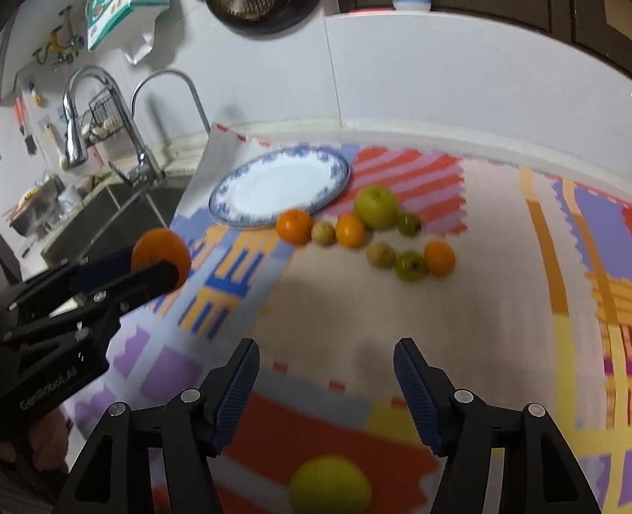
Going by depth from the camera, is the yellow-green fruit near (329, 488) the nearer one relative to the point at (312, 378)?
Yes
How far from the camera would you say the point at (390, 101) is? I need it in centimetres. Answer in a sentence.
From the viewpoint of this photo, the point at (390, 101) is 37.4 centimeters away.
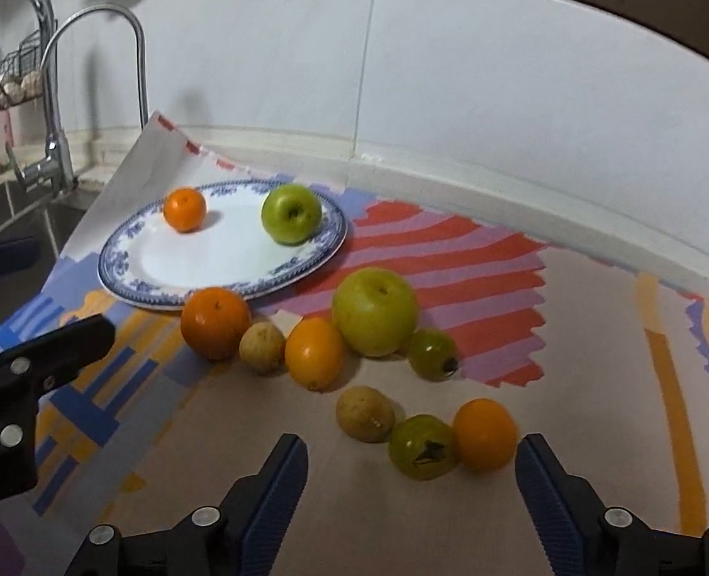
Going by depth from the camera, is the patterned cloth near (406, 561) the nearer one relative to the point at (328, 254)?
Yes
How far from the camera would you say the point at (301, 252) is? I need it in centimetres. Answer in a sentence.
From the viewpoint of this photo, the point at (301, 252) is 30.2 centimeters away.
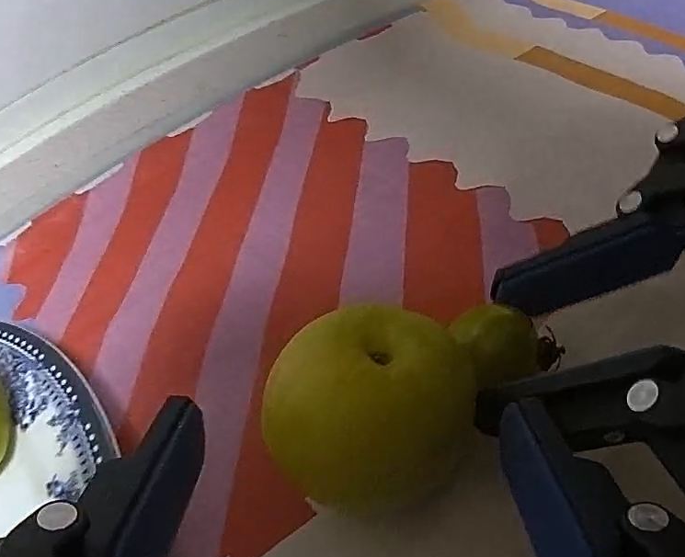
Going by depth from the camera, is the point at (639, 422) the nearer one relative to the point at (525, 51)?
Yes
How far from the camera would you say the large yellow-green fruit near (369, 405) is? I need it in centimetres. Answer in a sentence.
From the viewpoint of this photo, the large yellow-green fruit near (369, 405) is 11.1 centimeters away.
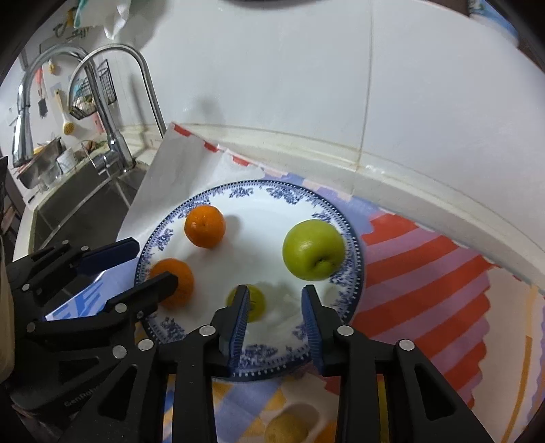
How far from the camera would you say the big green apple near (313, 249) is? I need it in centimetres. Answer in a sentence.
From the viewpoint of this photo, the big green apple near (313, 249) is 14.9 centimeters away.
